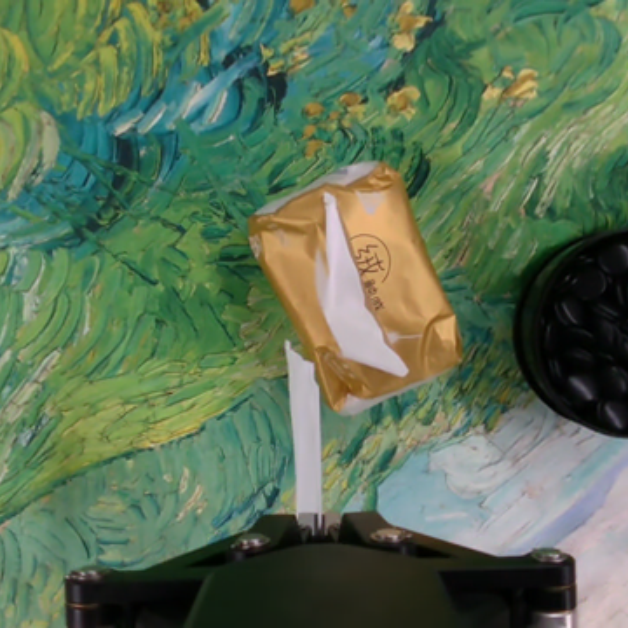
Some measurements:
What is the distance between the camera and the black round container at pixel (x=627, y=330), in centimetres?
roughly 48.1 centimetres
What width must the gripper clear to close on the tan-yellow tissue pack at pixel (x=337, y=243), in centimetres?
roughly 9.0 centimetres
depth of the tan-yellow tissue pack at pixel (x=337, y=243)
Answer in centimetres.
roughly 44.3 centimetres
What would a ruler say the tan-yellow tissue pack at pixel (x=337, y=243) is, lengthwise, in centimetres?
roughly 13.1 centimetres
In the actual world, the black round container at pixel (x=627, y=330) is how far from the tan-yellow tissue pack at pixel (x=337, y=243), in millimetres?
roughly 187 millimetres
